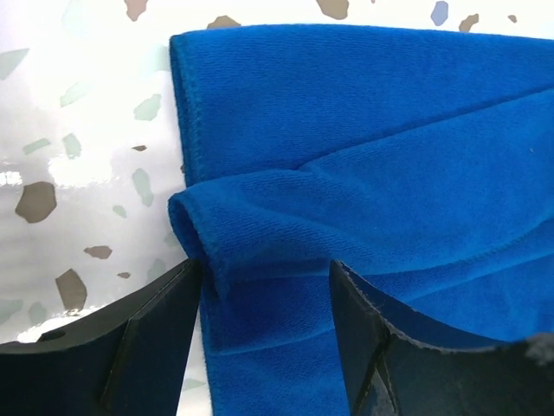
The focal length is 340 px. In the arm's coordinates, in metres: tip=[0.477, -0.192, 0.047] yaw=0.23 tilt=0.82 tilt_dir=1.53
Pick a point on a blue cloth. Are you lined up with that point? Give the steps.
Blue cloth: at (389, 152)
Going straight down, the gripper lands at: (263, 266)
Gap right in the image ≈ 0.073 m
Gap up in the image ≈ 0.055 m
Image right, in the arm's axes = (cos(yaw), sin(yaw)) = (cos(0.23), sin(0.23)) = (0.974, 0.228)
Image up, in the arm's axes = (-sin(yaw), cos(yaw)) = (-0.228, 0.974)
Move = gap right × image right + gap up × image up = 0.073 × (0.974, 0.228) + 0.055 × (-0.228, 0.974) = (0.059, 0.070) m
Target = tip + move = (0.477, -0.192) + (0.059, 0.070) = (0.536, -0.122) m
Distance to move = √(0.059² + 0.070²) = 0.092 m
Lined up (within 0.02 m)? 0.092 ≥ 0.02, so no
